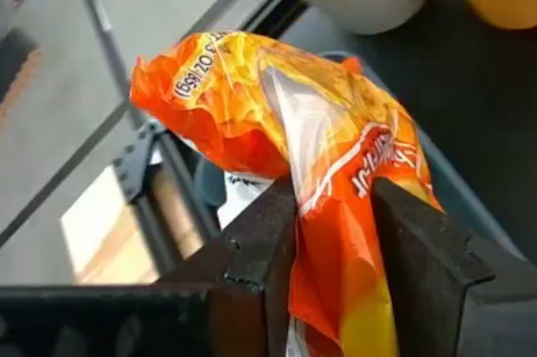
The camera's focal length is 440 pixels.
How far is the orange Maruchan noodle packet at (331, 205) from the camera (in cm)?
10.7
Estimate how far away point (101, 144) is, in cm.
188.9
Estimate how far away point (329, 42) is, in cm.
39.1
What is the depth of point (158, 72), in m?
0.116
